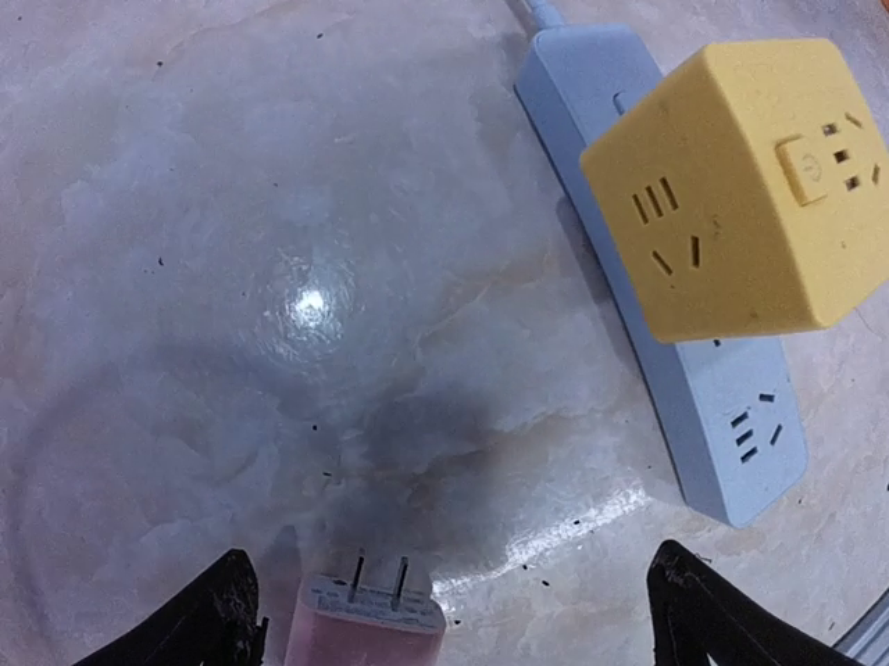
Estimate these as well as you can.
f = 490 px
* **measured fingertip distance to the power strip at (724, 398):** 10 centimeters
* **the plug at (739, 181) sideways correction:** Right 5 centimeters
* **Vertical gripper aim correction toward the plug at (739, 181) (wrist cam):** Up
